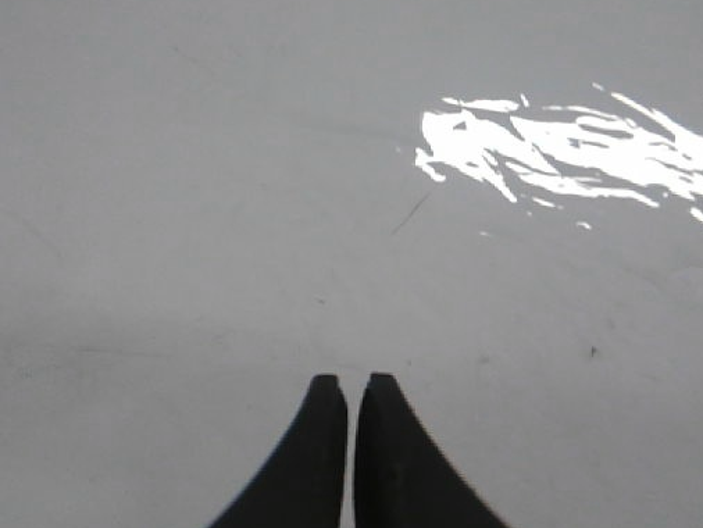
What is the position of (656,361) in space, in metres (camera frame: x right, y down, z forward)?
(0.082, 0.026, 0.186)

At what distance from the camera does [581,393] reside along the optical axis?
18.4 centimetres

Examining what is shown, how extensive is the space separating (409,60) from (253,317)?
87 millimetres

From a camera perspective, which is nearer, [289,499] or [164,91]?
[289,499]

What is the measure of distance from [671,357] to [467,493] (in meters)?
0.13

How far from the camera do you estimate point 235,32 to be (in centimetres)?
20.2

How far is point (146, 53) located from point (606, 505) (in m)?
0.18

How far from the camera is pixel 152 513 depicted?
176 mm

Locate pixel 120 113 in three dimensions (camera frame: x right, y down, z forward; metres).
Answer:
(-0.067, -0.044, 0.197)

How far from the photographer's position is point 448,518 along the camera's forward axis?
75 millimetres

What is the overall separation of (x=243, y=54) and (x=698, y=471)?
168 mm

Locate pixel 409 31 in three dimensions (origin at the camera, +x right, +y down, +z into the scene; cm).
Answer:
(1.7, -6.9, 20.2)

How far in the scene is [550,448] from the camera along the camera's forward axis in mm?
181

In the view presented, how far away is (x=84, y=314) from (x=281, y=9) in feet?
0.34

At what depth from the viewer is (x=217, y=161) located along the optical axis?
193mm

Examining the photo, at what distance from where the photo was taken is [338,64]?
0.20 m

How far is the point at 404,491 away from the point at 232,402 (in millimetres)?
108

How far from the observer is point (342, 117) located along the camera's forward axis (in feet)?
0.64

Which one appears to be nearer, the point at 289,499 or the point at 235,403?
the point at 289,499

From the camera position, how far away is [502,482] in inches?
7.07

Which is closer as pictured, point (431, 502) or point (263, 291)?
point (431, 502)
